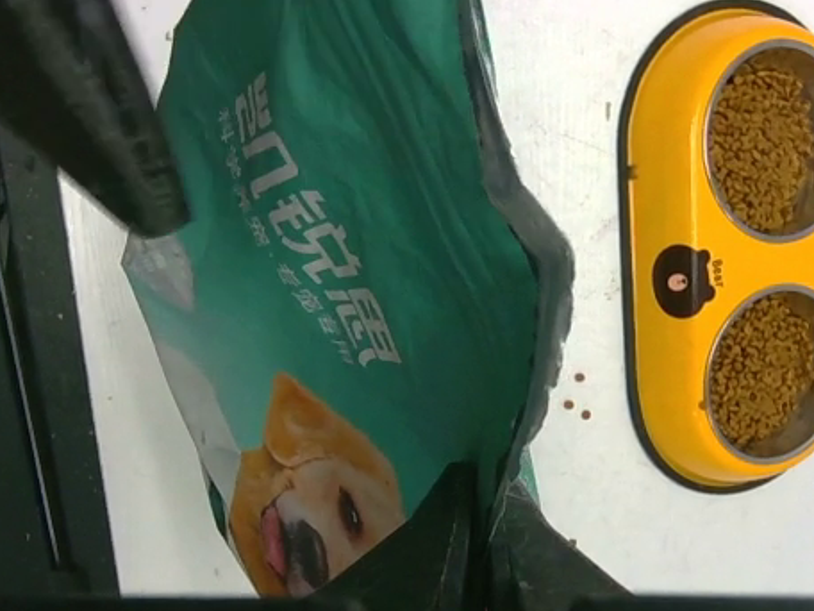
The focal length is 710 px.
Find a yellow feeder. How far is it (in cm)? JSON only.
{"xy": [698, 267], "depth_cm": 49.2}
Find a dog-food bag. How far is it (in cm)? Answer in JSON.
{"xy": [357, 304], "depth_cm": 14.7}
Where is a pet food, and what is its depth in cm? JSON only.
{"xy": [761, 374], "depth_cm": 52.7}
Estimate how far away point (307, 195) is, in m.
0.139
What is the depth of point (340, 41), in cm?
11.8
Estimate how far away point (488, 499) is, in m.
0.123
